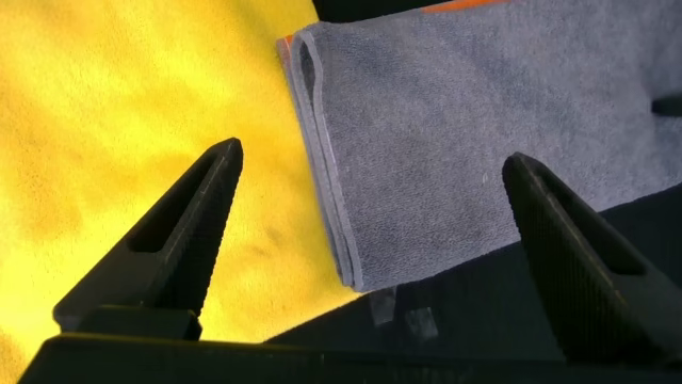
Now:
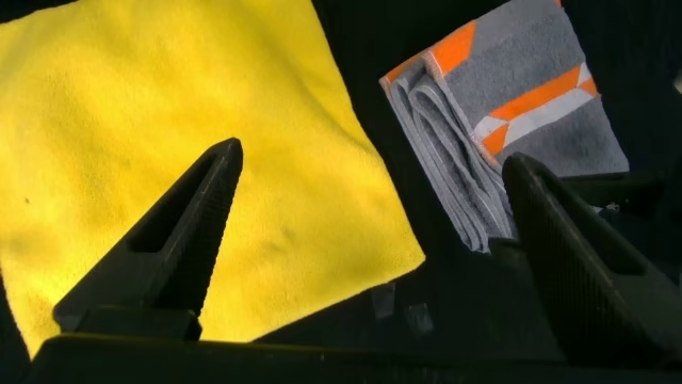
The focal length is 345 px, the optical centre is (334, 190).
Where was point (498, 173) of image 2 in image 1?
hidden
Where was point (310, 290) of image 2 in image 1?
[300, 298]
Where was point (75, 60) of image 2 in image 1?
[0, 30]
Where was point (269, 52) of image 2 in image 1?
[244, 21]
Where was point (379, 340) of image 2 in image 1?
[379, 349]
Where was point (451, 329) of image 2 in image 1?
[457, 333]
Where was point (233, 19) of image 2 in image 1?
out of view
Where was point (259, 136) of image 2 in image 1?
[236, 122]
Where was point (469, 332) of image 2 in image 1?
[477, 336]
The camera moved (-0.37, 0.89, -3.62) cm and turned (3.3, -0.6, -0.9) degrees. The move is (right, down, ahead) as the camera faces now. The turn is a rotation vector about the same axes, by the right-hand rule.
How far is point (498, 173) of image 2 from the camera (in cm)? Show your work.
In image 1: hidden, so can't triangulate
Depth by eye: about 28.9 cm
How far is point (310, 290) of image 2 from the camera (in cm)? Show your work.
In image 1: (300, 298)
Lens distortion: small
Without the rotation = (300, 298) rotated by (-3.3, 0.6, 0.9) degrees = (301, 320)
Disparity in y = 320 - 290 = 30 px
Pixels from centre = 320 - 190 = 130 px
Depth = (focal length * move down - pixels from centre * move ahead) / disparity = (345 * 0.89 - 130 * (-3.62)) / 30 = (307.05 - (-470.6)) / 30 = 777.65 / 30 = 25.9 cm
